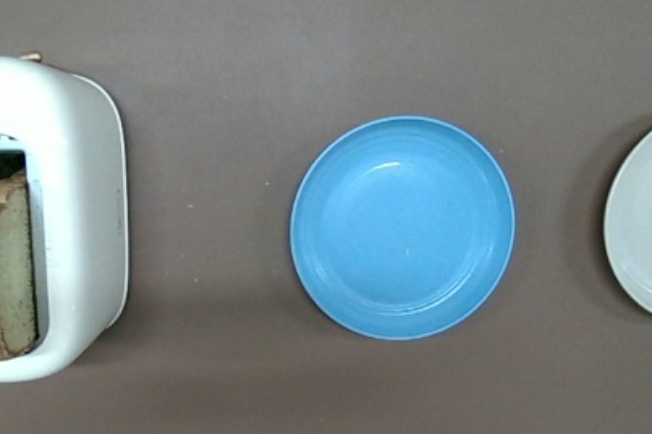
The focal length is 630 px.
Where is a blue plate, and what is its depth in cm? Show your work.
Position in the image: (403, 204)
Edges: (402, 117), (402, 339)
Size in pixels = 339 - 117 = 222 px
True size ≈ 19.7 cm
Depth = focal length · true size / size in pixels = 630 · 19.7 / 222 = 55.9 cm
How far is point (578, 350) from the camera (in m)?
0.595
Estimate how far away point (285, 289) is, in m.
0.585
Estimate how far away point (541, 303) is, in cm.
58.6
